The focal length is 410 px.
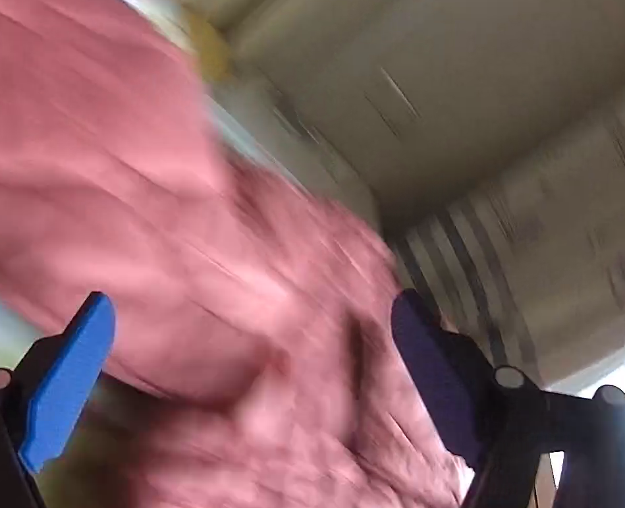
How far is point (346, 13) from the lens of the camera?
880mm

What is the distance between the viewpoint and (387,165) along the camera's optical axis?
1152mm

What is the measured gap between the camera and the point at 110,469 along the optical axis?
0.445ft

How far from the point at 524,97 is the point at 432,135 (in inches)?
12.21

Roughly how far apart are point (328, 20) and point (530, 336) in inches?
33.72

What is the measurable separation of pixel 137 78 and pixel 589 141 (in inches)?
40.37

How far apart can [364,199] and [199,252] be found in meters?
0.923

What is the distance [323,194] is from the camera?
873mm

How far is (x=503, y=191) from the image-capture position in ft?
3.010

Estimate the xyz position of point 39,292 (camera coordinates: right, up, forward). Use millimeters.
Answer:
(-96, -17, 122)

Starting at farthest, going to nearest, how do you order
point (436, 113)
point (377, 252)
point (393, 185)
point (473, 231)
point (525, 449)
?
point (393, 185) → point (436, 113) → point (473, 231) → point (377, 252) → point (525, 449)

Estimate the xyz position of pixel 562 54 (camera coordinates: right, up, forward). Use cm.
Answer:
(74.5, 52.3, 90.8)

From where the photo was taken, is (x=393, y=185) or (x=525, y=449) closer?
(x=525, y=449)

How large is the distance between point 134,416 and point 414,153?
3.612 feet

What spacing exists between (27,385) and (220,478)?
104 mm

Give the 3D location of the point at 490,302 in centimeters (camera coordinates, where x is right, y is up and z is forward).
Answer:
(40.0, -11.7, 85.1)

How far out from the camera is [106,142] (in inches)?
6.03

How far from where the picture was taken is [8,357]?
12.3 centimetres

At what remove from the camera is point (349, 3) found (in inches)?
34.02

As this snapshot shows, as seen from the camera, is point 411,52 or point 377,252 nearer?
point 377,252

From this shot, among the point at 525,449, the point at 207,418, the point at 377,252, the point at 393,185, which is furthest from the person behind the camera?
the point at 393,185

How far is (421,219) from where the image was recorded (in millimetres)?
1262

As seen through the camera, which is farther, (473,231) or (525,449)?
(473,231)
